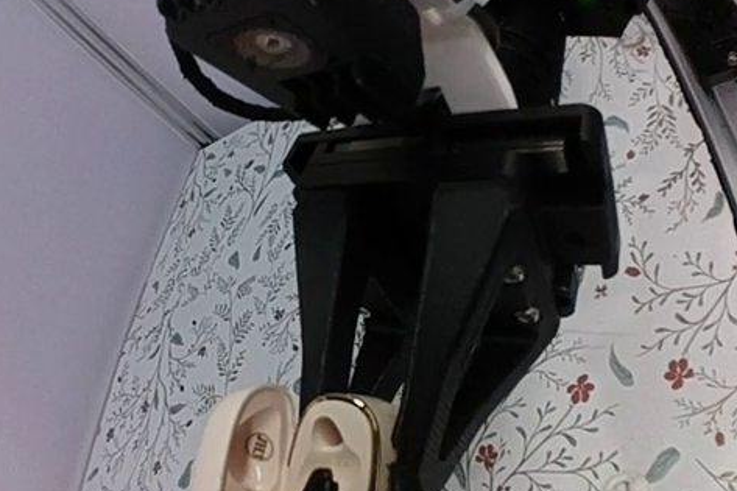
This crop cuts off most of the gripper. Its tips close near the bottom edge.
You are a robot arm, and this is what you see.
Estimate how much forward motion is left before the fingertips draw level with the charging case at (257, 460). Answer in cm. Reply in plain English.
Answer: Ignoring sideways offset, the charging case at (257, 460) is ahead of the fingertips along the tool axis by 1.6 centimeters.
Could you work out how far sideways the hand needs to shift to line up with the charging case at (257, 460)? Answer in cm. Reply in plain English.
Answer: The side-to-side move that centers the gripper on the charging case at (257, 460) is 2.4 centimeters to the left.
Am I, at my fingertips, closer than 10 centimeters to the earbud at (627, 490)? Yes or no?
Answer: No.
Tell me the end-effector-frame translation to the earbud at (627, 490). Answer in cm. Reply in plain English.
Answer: The fingertips will meet the earbud at (627, 490) after a gripper-frame move of 14.9 centimeters to the right, 15.7 centimeters down and 9.6 centimeters forward.
